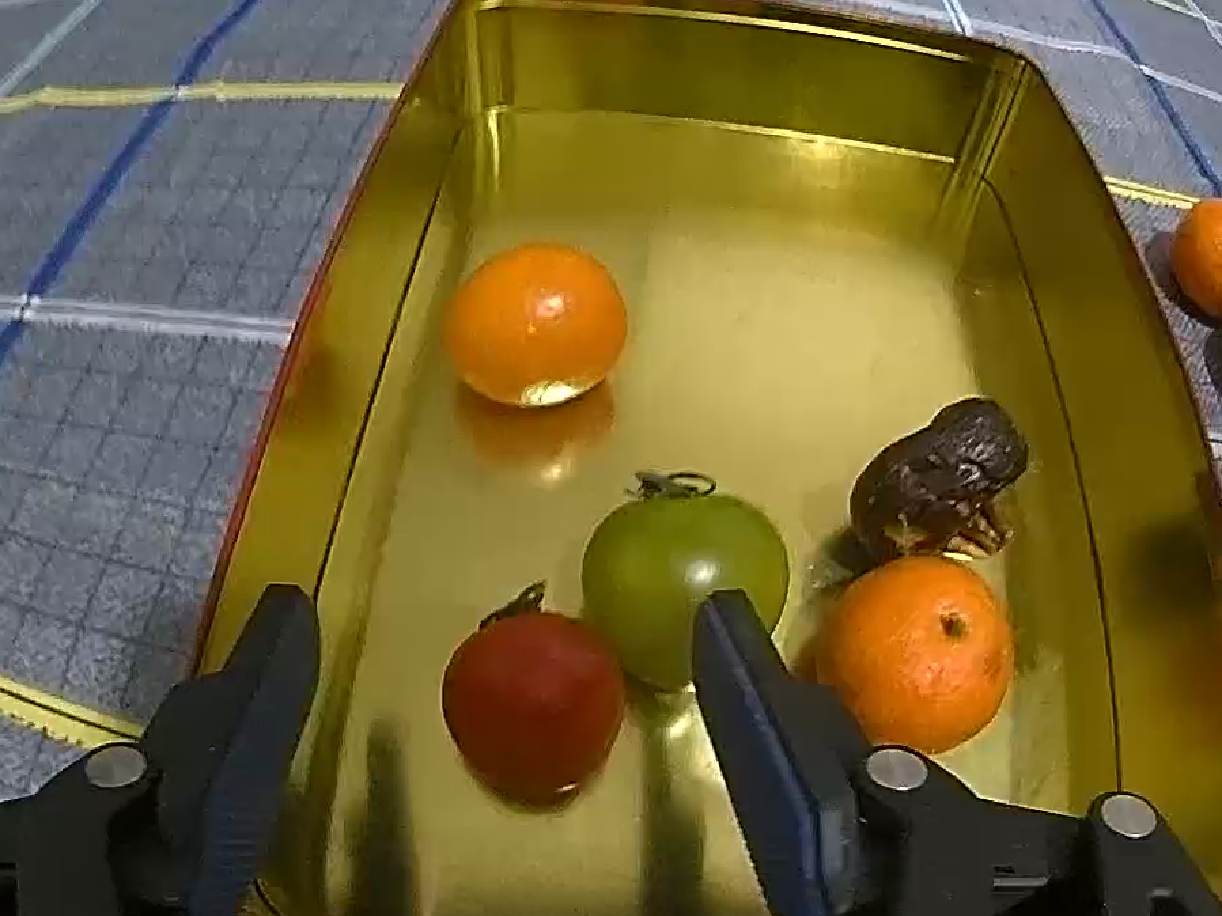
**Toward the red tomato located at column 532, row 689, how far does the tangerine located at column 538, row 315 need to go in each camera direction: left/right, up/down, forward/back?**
0.3 cm to the left; 6.3 cm down; 4.5 cm back.

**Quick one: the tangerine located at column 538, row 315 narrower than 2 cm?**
No.

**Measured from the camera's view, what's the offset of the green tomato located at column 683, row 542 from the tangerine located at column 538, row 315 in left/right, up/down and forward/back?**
2.3 cm to the right; 4.1 cm down; 3.5 cm back.

